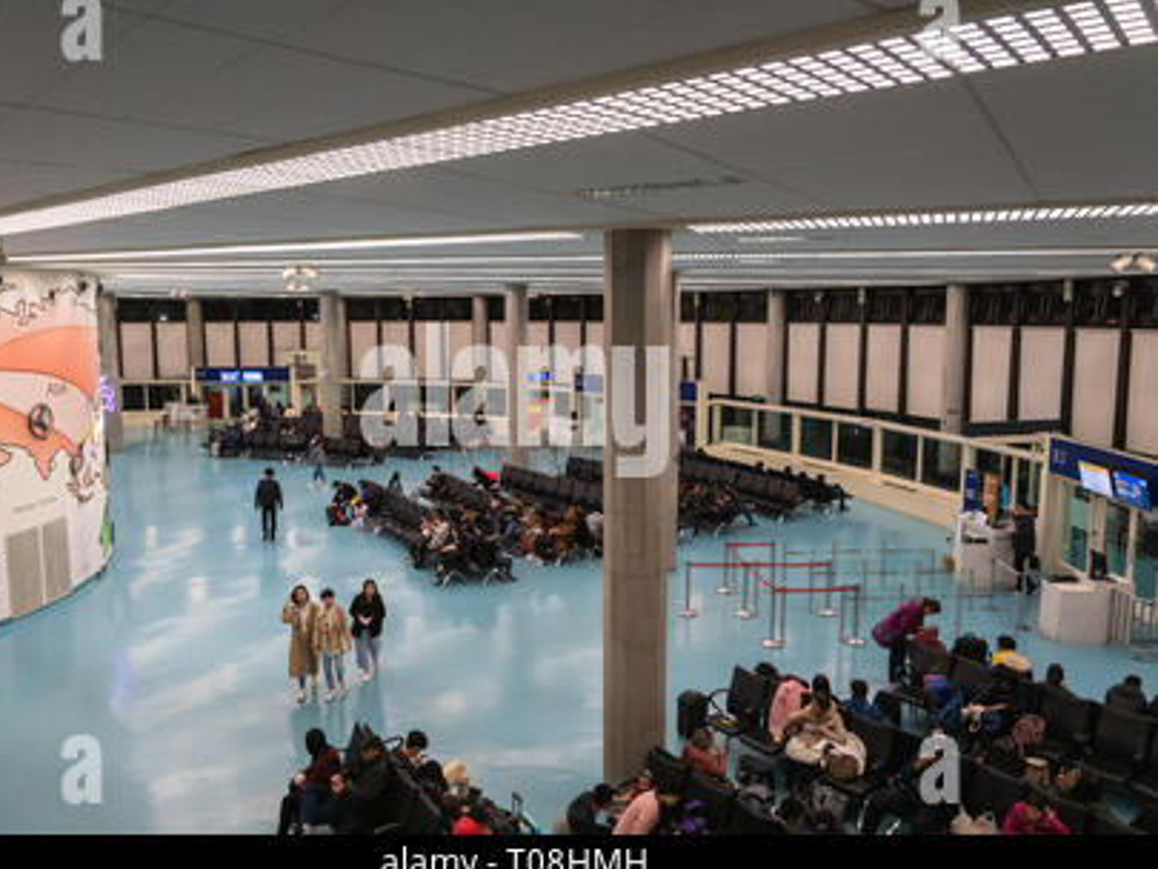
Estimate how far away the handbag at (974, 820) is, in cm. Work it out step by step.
Opposite edges: (950, 825), (998, 825)
Physical size ≈ 34.7 cm
Size in pixels = 998 − 950 = 48 px
Focal length ≈ 900 px
Distance = focal length × physical size ÷ size in pixels = 900 × 34.7 ÷ 48 = 650.6 cm
